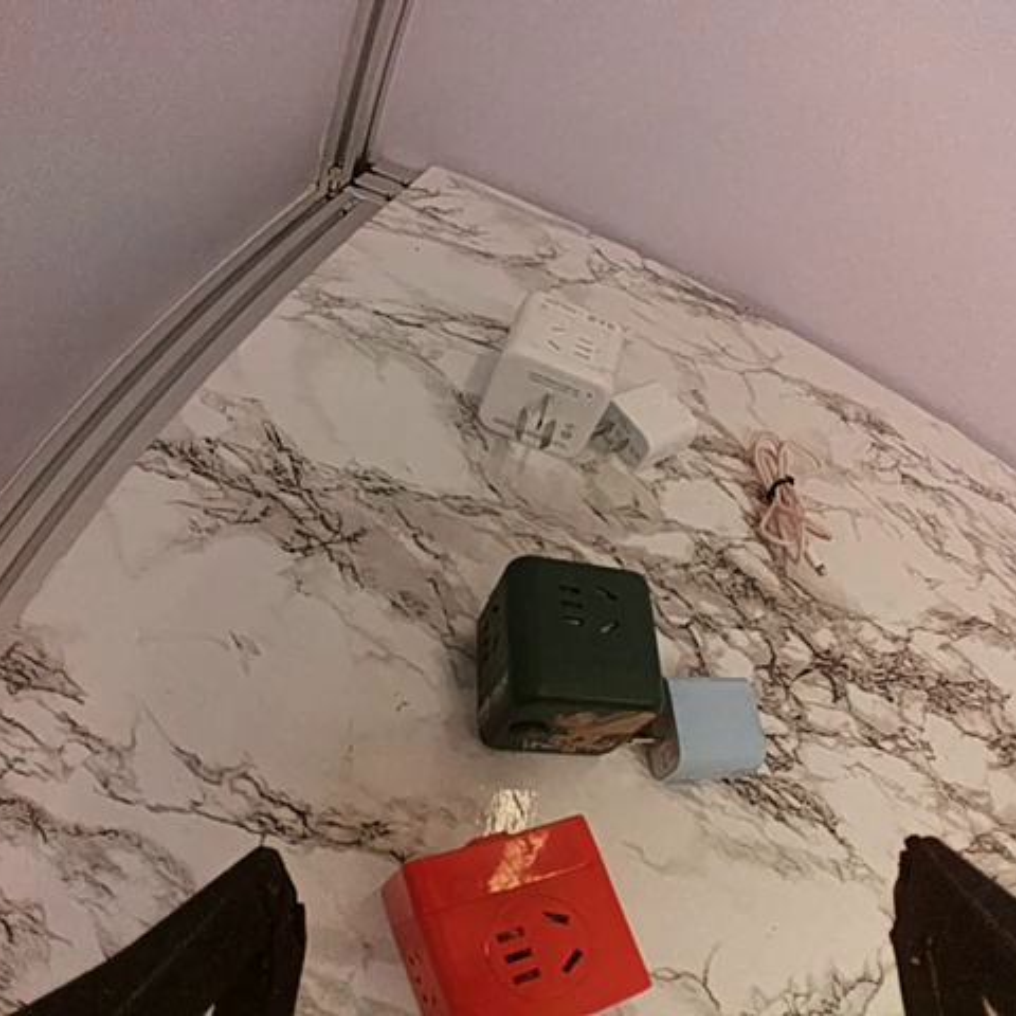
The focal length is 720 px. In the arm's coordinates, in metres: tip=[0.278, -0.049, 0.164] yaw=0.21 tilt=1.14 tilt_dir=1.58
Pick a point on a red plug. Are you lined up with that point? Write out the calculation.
Red plug: at (506, 921)
Where the gripper would land if it went straight down: (449, 940)
Offset right in the image ~ 0.016 m
Offset up in the image ~ 0.006 m
Image right, in the arm's axes = (cos(yaw), sin(yaw)) = (cos(0.21), sin(0.21)) = (0.978, 0.208)
Image up, in the arm's axes = (-sin(yaw), cos(yaw)) = (-0.208, 0.978)
Move = offset right * image right + offset up * image up = 0.016 * (0.978, 0.208) + 0.006 * (-0.208, 0.978) = (0.014, 0.009) m
New position = tip + move = (0.278, -0.049) + (0.014, 0.009) = (0.292, -0.040) m
Length of the move = sqrt(0.014**2 + 0.009**2) = 0.017 m
Lined up (within 0.02 m)? 0.017 < 0.02, so yes
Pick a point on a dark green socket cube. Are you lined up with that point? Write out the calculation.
Dark green socket cube: at (568, 661)
Where the gripper would land if it went straight down: (449, 940)
Offset right in the image ~ 0.034 m
Offset up in the image ~ 0.094 m
Image right, in the arm's axes = (cos(yaw), sin(yaw)) = (cos(0.21), sin(0.21)) = (0.978, 0.208)
Image up, in the arm's axes = (-sin(yaw), cos(yaw)) = (-0.208, 0.978)
Move = offset right * image right + offset up * image up = 0.034 * (0.978, 0.208) + 0.094 * (-0.208, 0.978) = (0.014, 0.099) m
New position = tip + move = (0.278, -0.049) + (0.014, 0.099) = (0.292, 0.050) m
Length of the move = sqrt(0.014**2 + 0.099**2) = 0.100 m
Lined up (within 0.02 m)? 0.100 >= 0.02, so no
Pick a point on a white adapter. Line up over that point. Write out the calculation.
White adapter: at (549, 390)
Where the gripper would land if it went straight down: (449, 940)
Offset right in the image ~ 0.029 m
Offset up in the image ~ 0.242 m
Image right, in the arm's axes = (cos(yaw), sin(yaw)) = (cos(0.21), sin(0.21)) = (0.978, 0.208)
Image up, in the arm's axes = (-sin(yaw), cos(yaw)) = (-0.208, 0.978)
Move = offset right * image right + offset up * image up = 0.029 * (0.978, 0.208) + 0.242 * (-0.208, 0.978) = (-0.022, 0.243) m
New position = tip + move = (0.278, -0.049) + (-0.022, 0.243) = (0.256, 0.194) m
Length of the move = sqrt((-0.022)**2 + 0.243**2) = 0.244 m
Already lined up (within 0.02 m)? 0.244 >= 0.02, so no
